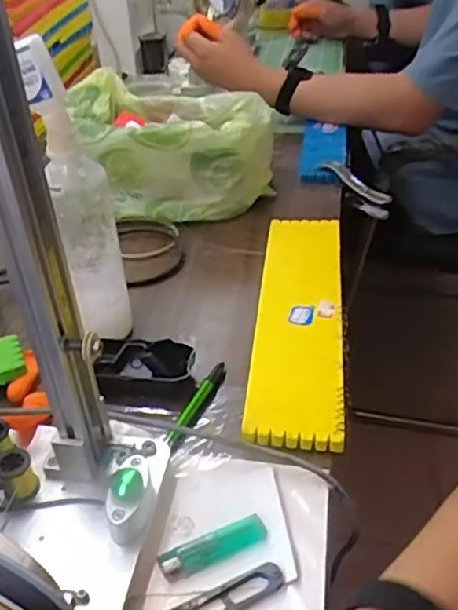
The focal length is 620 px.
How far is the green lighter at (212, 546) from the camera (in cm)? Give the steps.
Endpoints: (160, 570), (265, 525)
Physical size ~ 7.9 cm
Size in the image = sqrt((265 - 160)**2 + (570 - 525)**2) = 114 px
Distance from the camera = focal length * physical size / size in the image = 620 * 7.9 / 114 = 43.0 cm
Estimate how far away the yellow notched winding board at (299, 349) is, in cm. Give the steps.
Endpoints: (304, 219), (293, 449)
Physical size ~ 23.0 cm
Size in the image = sqrt((304 - 293)**2 + (449 - 219)**2) = 230 px
Distance from the camera = focal length * physical size / size in the image = 620 * 23.0 / 230 = 62.0 cm
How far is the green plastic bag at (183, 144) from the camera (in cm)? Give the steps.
Endpoints: (71, 121), (273, 121)
Physical size ~ 26.9 cm
Size in the image = 273 - 71 = 202 px
Distance from the camera = focal length * physical size / size in the image = 620 * 26.9 / 202 = 82.6 cm
